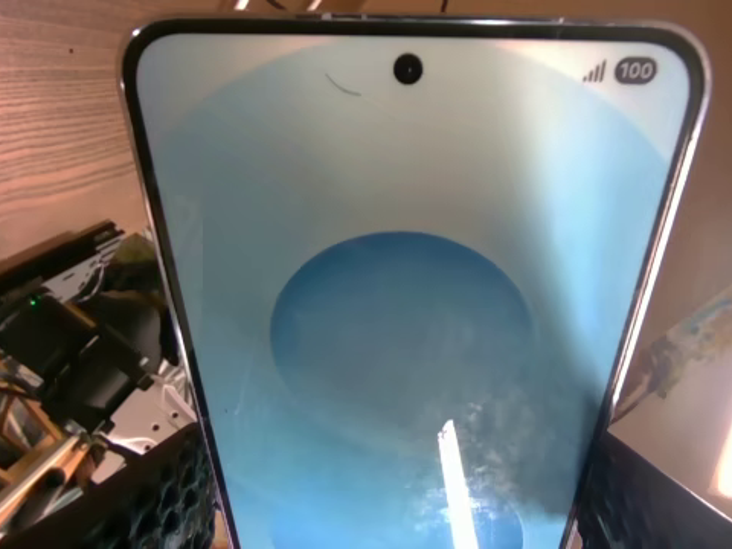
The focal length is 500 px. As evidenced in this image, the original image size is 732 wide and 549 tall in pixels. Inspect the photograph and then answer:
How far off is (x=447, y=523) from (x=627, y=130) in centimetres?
7.9

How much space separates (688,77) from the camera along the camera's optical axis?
0.060 metres

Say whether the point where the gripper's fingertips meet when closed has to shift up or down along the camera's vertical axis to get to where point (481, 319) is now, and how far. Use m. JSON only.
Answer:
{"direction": "up", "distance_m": 0.027}

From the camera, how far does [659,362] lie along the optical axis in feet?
8.086

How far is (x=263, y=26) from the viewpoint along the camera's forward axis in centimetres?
6.4

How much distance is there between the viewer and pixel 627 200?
66 millimetres

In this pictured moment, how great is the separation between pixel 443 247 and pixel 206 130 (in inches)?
1.48

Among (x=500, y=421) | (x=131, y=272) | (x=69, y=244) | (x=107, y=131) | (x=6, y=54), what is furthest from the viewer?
(x=131, y=272)

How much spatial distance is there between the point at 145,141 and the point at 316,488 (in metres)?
0.070

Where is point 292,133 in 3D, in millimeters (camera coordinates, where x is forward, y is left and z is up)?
(69, 10, 20)

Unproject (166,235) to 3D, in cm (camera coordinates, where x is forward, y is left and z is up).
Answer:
(7.7, 3.0, 0.6)

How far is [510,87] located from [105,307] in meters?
0.549

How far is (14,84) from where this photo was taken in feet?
1.032

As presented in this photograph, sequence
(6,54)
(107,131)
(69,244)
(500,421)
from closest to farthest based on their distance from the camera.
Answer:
1. (500,421)
2. (6,54)
3. (107,131)
4. (69,244)

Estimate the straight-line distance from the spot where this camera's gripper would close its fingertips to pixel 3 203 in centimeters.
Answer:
42.0

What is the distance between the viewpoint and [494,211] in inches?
2.80

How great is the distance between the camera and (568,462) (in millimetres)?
89

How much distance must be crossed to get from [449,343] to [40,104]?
1.228 feet

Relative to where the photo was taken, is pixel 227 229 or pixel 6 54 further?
pixel 6 54

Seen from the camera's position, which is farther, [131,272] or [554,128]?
[131,272]

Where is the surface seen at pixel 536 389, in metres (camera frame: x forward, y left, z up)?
(0.083, -0.029, -0.020)

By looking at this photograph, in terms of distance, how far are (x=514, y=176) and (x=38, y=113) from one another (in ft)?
1.264

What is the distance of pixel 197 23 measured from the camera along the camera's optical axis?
0.064 m

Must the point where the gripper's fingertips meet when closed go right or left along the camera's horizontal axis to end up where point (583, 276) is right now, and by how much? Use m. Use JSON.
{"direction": "right", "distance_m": 0.028}

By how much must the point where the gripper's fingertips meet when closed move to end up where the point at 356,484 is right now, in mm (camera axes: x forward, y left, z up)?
(2, 7, -7)

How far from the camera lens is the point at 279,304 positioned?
0.264 ft

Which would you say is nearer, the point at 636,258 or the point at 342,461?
the point at 636,258
